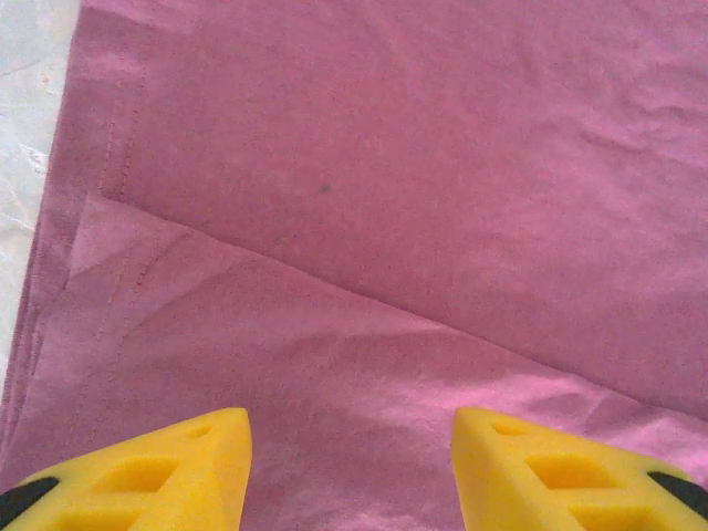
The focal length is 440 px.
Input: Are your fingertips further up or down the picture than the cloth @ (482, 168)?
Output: In the picture, the fingertips appear further down.
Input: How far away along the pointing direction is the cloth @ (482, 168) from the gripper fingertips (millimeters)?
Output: 98 millimeters along the approach axis.
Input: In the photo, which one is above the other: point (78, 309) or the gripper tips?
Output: Point (78, 309) appears above the gripper tips in the photo.
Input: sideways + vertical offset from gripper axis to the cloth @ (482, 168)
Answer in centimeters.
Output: Go 5.1 centimeters right and 3.3 centimeters up.
